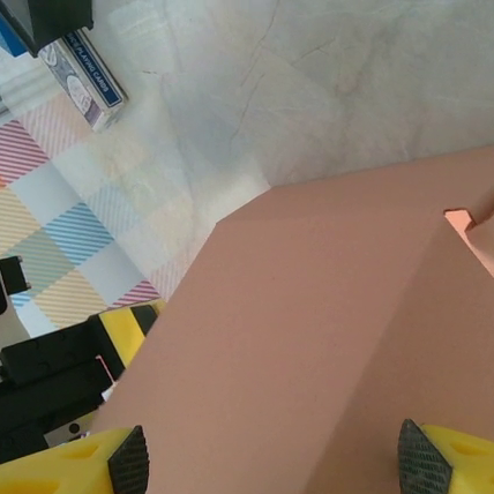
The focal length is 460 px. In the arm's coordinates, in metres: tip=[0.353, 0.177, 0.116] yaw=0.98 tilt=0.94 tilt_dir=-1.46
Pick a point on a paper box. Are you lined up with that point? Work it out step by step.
Paper box: pixel (335, 314)
Where the gripper would land, going straight down: (347, 373)
Gap right in the picture ≈ -0.013 m
Gap up in the picture ≈ -0.009 m (as if seen from straight overhead; perspective puts the point's pixel above the landing spot)
Picture right, in the arm's axes = (cos(yaw), sin(yaw)) = (cos(0.98), sin(0.98)) = (0.557, 0.830)
Picture up, in the arm's axes = (-sin(yaw), cos(yaw)) = (-0.830, 0.557)
Move = gap right · picture right + gap up · picture up = -0.013 · (0.557, 0.830) + (-0.009) · (-0.830, 0.557) = (0.000, -0.016) m
Target = tip + move = (0.353, 0.177) + (0.000, -0.016) = (0.353, 0.161) m
Distance to move = √(0.000² + (-0.016)²) = 0.016 m
Lined up (within 0.02 m)? 0.016 < 0.02, so yes
